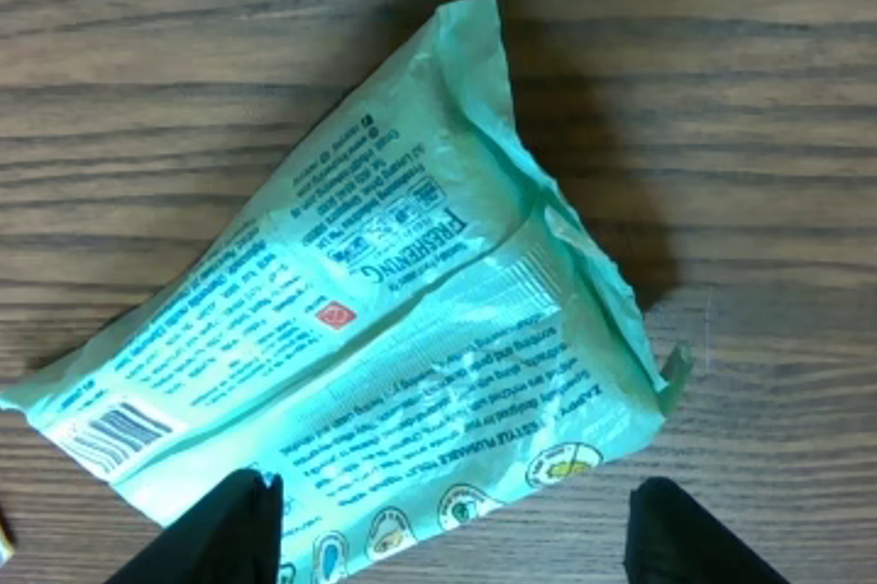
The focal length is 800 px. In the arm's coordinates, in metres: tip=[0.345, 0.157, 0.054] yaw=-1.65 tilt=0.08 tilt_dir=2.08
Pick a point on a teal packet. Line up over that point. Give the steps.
Teal packet: at (370, 338)
Going straight down, the gripper lands at: (473, 356)
Offset right in the picture ~ -0.017 m
Offset up in the picture ~ 0.001 m
Picture right, in the arm's axes = (cos(yaw), sin(yaw)) = (cos(-1.65), sin(-1.65)) = (-0.079, -0.997)
Picture up, in the arm's axes = (-sin(yaw), cos(yaw)) = (0.997, -0.079)
Move = offset right * picture right + offset up * picture up = -0.017 * (-0.079, -0.997) + 0.001 * (0.997, -0.079) = (0.002, 0.017) m
New position = tip + move = (0.345, 0.157) + (0.002, 0.017) = (0.347, 0.174) m
Distance to move = sqrt(0.002**2 + 0.017**2) = 0.017 m
Lined up already (within 0.02 m)? 0.017 < 0.02, so yes
